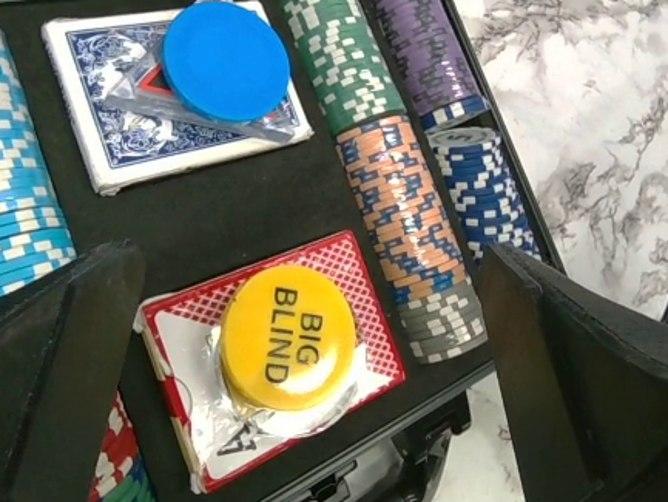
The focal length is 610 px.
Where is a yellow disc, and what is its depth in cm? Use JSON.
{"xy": [287, 325], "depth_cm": 21.0}
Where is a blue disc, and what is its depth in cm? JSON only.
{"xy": [226, 62], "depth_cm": 22.8}
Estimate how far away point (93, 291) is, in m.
0.119
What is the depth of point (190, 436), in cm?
19.9
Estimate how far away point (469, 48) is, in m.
0.329
